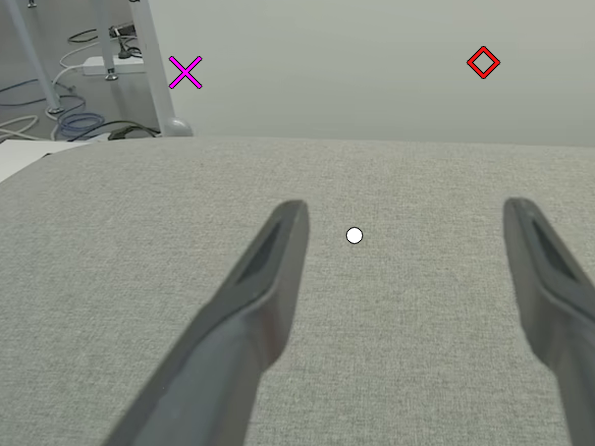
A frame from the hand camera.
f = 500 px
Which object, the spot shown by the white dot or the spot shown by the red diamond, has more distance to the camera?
the spot shown by the red diamond
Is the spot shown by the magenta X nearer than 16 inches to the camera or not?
no
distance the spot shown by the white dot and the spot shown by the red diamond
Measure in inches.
15.8 inches
